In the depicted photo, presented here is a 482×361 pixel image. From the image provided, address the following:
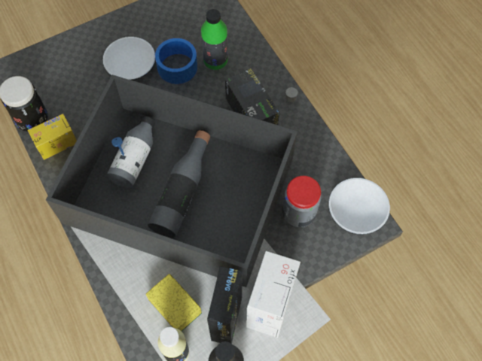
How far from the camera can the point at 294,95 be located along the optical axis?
1.412 metres

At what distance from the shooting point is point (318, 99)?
2157 mm

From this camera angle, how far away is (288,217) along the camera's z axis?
4.175ft

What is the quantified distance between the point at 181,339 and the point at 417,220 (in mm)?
1108

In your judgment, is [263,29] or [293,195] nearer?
[293,195]

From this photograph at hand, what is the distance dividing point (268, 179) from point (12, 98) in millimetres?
548

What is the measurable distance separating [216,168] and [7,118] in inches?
42.21

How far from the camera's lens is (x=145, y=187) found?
133.2cm

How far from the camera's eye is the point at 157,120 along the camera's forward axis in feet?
4.597

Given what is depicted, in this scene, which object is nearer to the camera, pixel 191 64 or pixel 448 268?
pixel 191 64

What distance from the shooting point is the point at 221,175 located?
1345mm

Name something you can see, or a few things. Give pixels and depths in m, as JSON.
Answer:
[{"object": "sponge", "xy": [174, 303], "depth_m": 1.191}, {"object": "box", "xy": [53, 136], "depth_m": 1.320}]

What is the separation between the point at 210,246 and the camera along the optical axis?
50.28 inches

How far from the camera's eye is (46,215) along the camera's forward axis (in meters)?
1.972

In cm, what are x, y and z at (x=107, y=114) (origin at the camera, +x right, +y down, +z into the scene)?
(-28.0, -13.8, 133.4)

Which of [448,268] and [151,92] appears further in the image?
[448,268]

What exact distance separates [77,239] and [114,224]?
14.8cm

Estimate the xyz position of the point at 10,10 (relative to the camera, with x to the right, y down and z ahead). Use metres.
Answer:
(-0.838, -0.617, 2.313)
